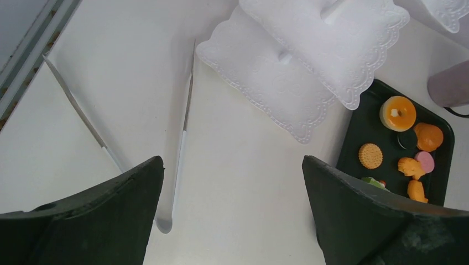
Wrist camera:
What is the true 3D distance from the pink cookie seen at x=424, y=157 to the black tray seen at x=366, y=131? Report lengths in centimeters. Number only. 14.0
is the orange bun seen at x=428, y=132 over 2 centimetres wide Yes
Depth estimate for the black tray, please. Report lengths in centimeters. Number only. 46.7
